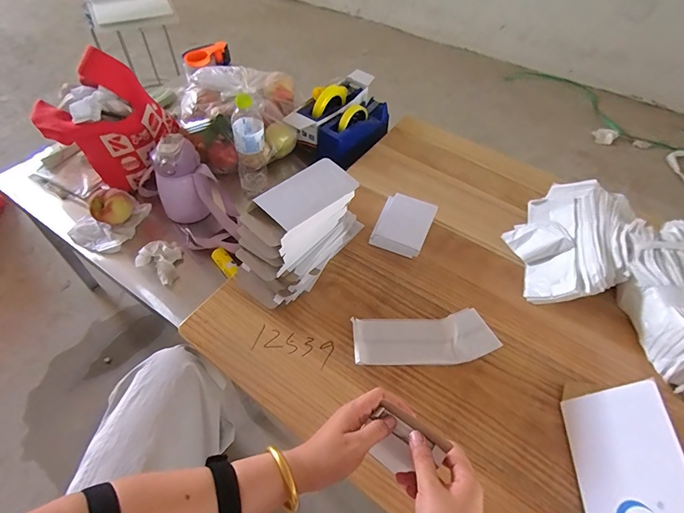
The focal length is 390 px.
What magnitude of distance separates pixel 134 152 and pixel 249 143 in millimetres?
282

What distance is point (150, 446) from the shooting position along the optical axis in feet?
1.572

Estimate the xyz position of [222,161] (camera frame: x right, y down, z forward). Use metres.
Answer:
(-0.293, -0.231, 0.914)

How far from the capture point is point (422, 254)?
73.5 cm

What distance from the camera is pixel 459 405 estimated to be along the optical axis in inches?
22.96

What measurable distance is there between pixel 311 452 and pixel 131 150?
0.757 metres

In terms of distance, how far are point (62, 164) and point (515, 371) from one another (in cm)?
110.7

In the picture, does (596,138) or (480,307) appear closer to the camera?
(480,307)

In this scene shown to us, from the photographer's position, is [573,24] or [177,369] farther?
[573,24]

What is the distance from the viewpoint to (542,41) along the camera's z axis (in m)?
2.093

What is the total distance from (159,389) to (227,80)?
717 mm

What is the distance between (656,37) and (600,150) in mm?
616

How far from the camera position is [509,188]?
869mm

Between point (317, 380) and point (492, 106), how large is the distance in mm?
1819

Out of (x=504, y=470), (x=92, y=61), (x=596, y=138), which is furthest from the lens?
(x=596, y=138)

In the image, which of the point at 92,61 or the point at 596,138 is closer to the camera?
the point at 92,61

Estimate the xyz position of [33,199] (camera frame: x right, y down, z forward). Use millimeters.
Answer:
(-814, -150, 953)

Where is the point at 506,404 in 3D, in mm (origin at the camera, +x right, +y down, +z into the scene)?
(239, 217, 591)

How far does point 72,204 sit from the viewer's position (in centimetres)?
90.1

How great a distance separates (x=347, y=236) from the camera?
2.349 ft

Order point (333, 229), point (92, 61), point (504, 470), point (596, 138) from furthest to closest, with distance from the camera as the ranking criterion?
point (596, 138) > point (92, 61) > point (333, 229) > point (504, 470)

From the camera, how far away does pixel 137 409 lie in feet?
1.689

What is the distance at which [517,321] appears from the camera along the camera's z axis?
2.217ft
